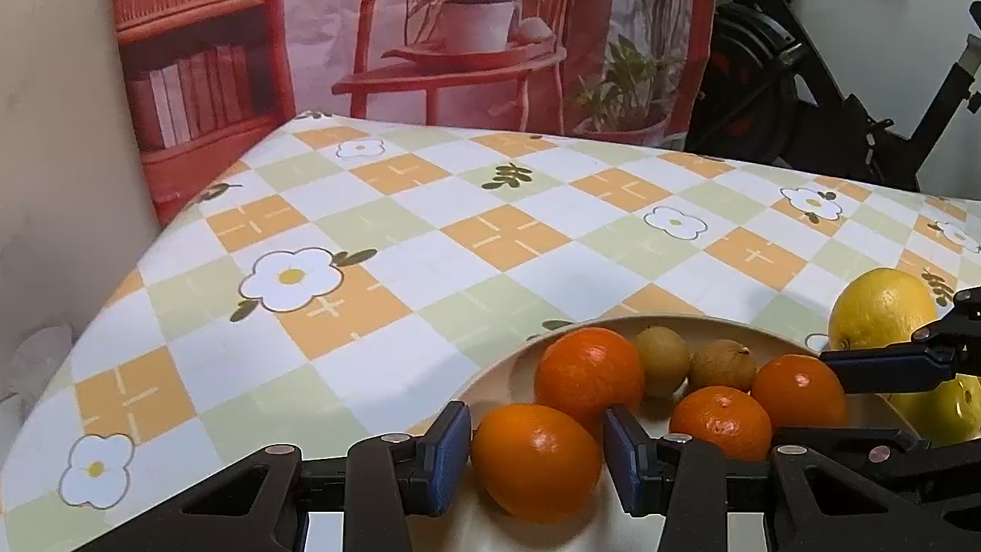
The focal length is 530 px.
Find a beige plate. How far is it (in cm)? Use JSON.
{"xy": [476, 528], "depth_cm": 14.9}
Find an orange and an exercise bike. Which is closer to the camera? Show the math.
Orange: pixel (535, 458), depth ≈ 13.8 cm
Exercise bike: pixel (750, 114), depth ≈ 126.4 cm
Depths: 13.8 < 126.4
Closer to the camera: orange
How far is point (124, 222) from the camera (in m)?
0.728
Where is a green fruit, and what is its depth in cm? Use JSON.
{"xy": [946, 413], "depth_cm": 16.7}
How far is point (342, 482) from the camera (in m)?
0.090
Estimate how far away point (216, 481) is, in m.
0.078
